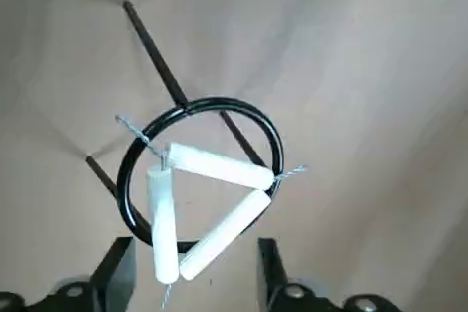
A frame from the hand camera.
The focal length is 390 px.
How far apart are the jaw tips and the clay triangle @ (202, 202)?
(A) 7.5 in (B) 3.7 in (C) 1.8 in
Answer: A
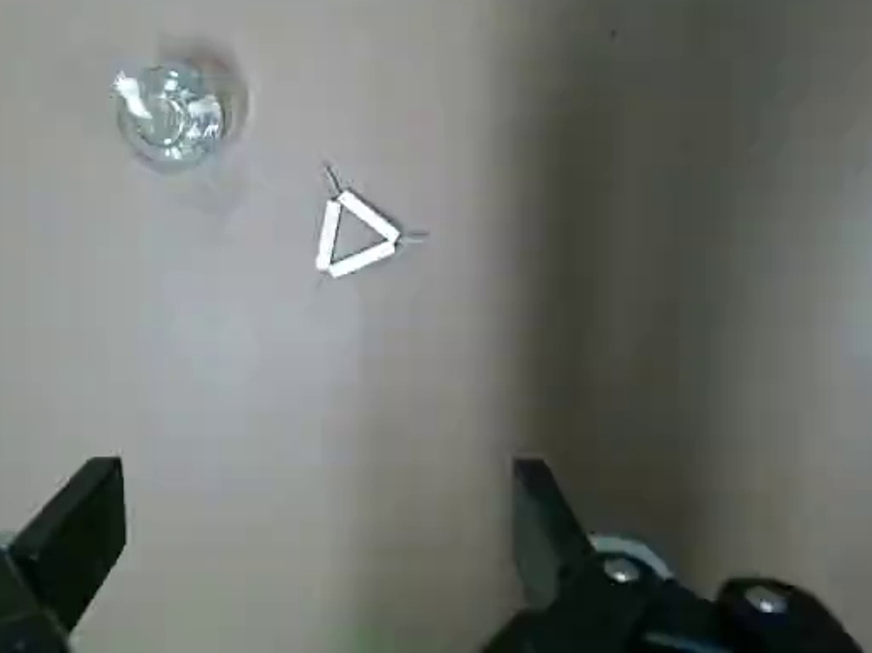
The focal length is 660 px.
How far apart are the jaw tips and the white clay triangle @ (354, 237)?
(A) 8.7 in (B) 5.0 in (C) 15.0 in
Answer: C
